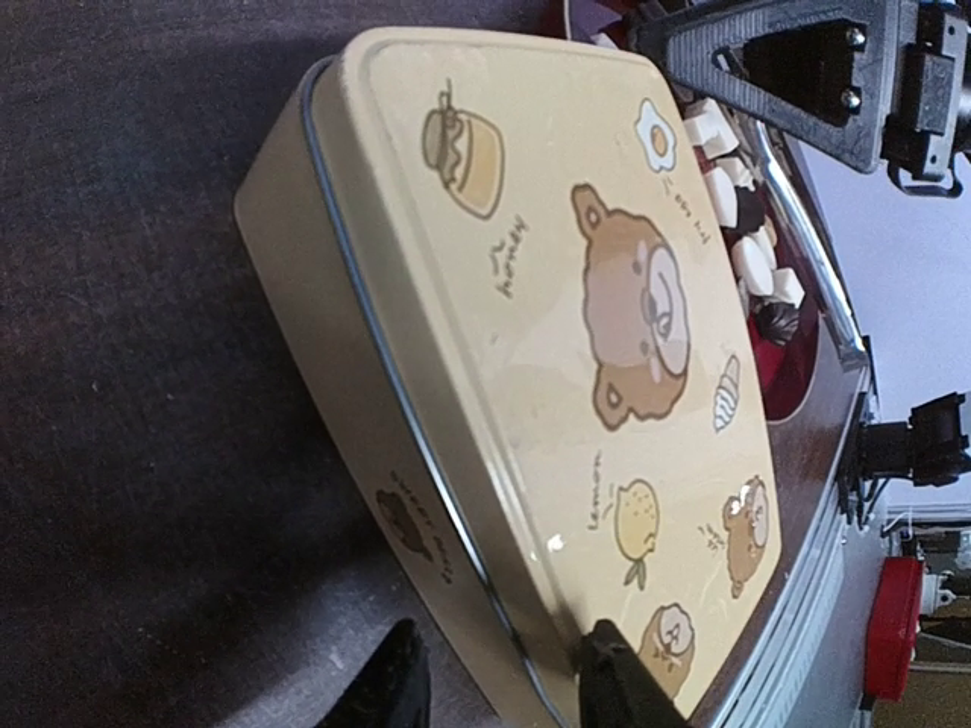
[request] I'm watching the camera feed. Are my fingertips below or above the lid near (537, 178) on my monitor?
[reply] below
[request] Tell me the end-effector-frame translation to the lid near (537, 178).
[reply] right: 0.2 inches, up: 3.3 inches and forward: 1.5 inches
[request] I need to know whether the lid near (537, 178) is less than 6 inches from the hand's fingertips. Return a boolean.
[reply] true
